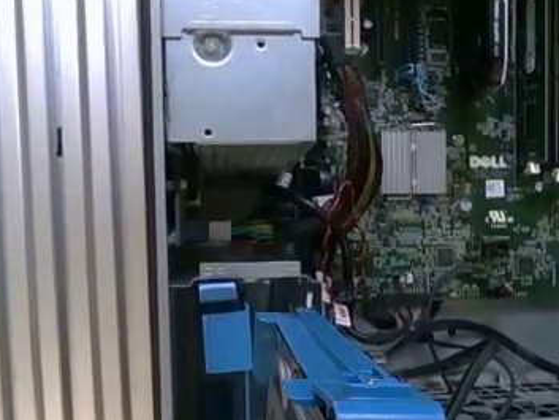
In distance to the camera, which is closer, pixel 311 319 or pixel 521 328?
pixel 311 319

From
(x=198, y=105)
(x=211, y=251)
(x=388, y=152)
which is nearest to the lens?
(x=198, y=105)

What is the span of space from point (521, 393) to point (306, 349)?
0.28 meters

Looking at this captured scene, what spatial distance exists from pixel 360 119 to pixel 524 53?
0.15m

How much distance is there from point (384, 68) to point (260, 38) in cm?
17.3

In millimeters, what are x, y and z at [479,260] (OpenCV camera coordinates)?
(137, 35, 422)

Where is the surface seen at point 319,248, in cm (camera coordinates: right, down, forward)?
(2.3, 2.3, 36.3)

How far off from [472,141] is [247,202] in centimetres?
17.2

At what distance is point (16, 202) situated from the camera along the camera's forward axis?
419 mm

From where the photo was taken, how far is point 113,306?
424 millimetres

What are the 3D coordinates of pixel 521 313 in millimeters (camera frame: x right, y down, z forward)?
(170, 72, 428)

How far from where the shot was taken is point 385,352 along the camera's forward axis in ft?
1.35

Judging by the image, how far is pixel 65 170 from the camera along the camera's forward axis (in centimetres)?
42.4

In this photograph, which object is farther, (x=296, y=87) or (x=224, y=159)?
(x=224, y=159)

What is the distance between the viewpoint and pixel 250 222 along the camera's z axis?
1.129ft

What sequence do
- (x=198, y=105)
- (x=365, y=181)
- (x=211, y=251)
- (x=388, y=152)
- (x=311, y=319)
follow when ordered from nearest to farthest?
(x=311, y=319)
(x=198, y=105)
(x=211, y=251)
(x=365, y=181)
(x=388, y=152)

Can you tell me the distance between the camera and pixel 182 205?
292mm

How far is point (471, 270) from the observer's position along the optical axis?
1.382 feet

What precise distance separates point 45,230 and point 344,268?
0.20 meters

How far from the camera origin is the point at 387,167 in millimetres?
410

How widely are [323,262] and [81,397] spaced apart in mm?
196

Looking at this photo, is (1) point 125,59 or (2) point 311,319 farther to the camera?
(1) point 125,59

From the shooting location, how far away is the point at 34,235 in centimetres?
41.9
